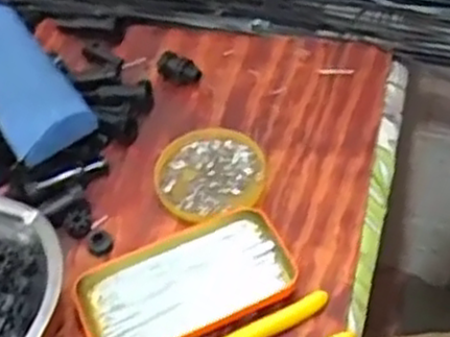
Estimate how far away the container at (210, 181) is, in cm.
59.0
